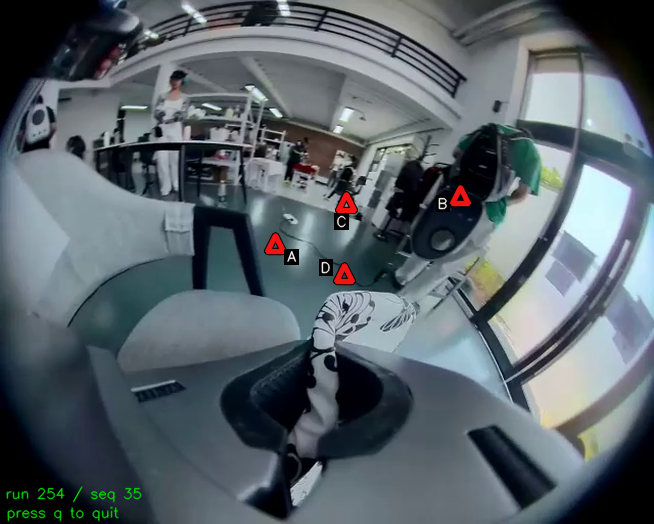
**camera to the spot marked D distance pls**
Close to 1.34 m.

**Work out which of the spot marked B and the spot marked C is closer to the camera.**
It's the spot marked B.

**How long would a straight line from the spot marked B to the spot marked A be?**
About 1.41 m.

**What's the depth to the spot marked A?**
1.39 m.

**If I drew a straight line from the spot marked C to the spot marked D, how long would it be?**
Around 4.78 m, point to point.

